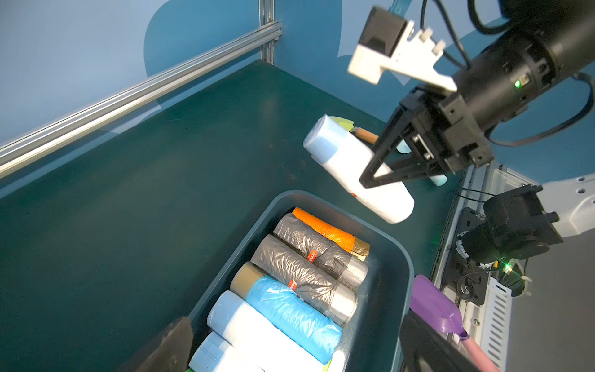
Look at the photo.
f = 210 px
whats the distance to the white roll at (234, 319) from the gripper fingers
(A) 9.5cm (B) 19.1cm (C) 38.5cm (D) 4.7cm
(B) 19.1cm
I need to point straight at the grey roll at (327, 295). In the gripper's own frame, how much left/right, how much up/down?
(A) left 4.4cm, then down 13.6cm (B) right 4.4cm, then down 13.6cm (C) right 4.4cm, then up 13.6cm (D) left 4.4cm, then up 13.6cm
(B) right 4.4cm, then down 13.6cm
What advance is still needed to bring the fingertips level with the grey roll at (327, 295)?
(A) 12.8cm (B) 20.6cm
(A) 12.8cm
